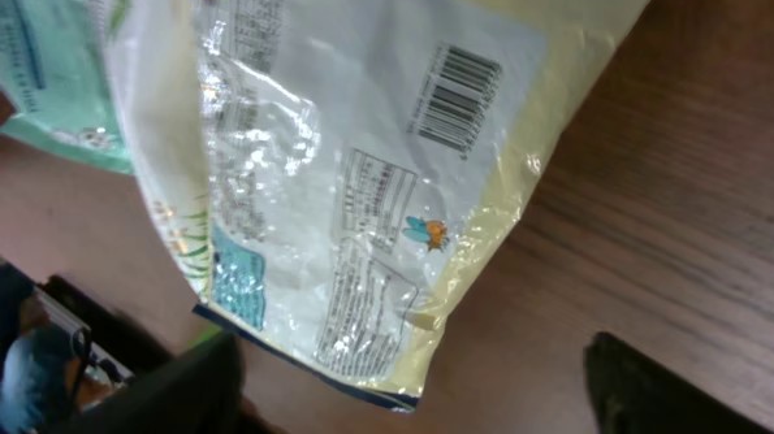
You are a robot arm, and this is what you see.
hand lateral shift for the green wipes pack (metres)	0.177 left
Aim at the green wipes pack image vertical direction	up
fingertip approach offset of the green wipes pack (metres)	0.138
